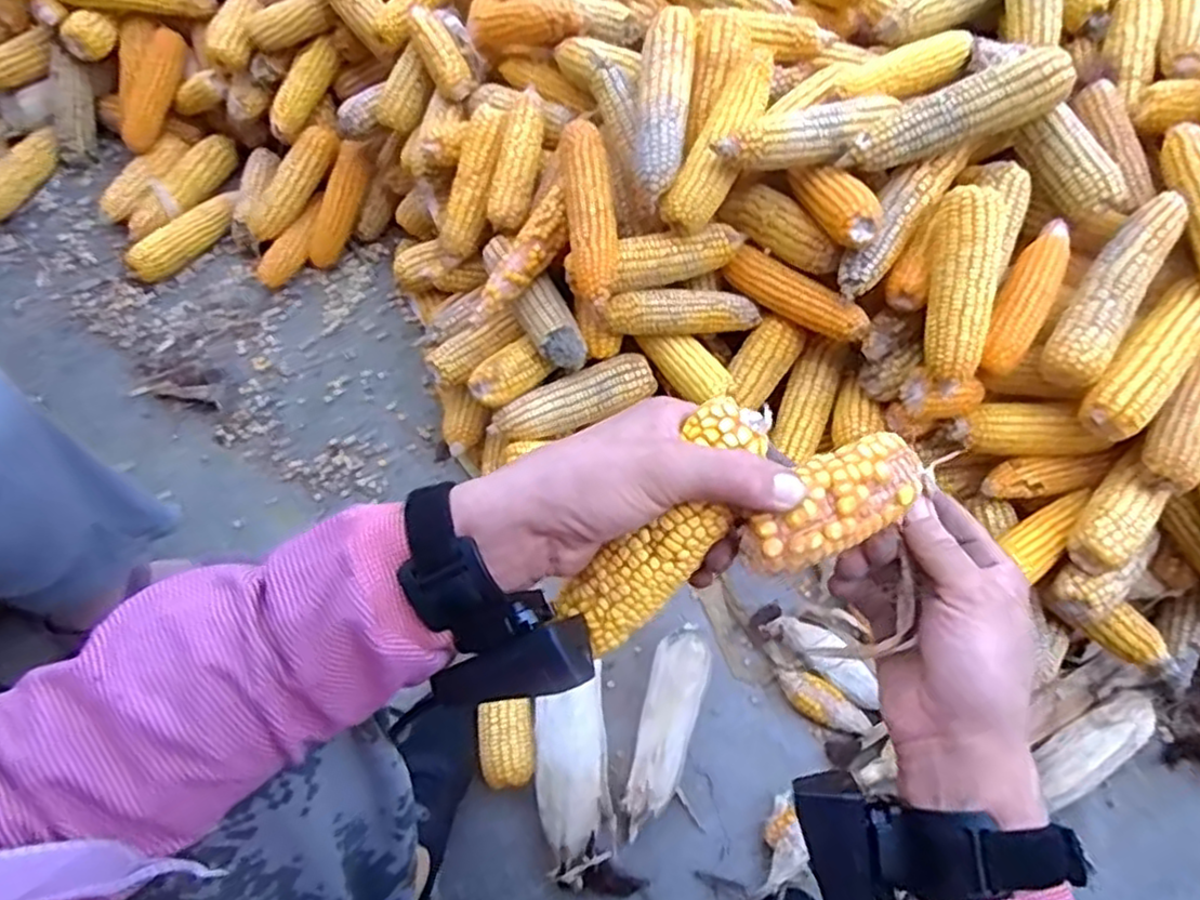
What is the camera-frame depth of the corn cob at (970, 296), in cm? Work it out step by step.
Edges: (970, 184), (958, 383)
Physical size across the view ≈ 17.3 cm
Apparent size = √((970 - 958)² + (383 - 184)²) = 199 px
Focal length ≈ 760 px
Distance = focal length × physical size / apparent size = 760 × 17.3 / 199 = 66.1 cm
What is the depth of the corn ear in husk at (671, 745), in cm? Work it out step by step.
Edges: (666, 636), (634, 840)
Physical size across the view ≈ 21.0 cm
Apparent size = √((666 - 634)² + (840 - 636)²) = 206 px
Distance = focal length × physical size / apparent size = 760 × 21.0 / 206 = 77.5 cm
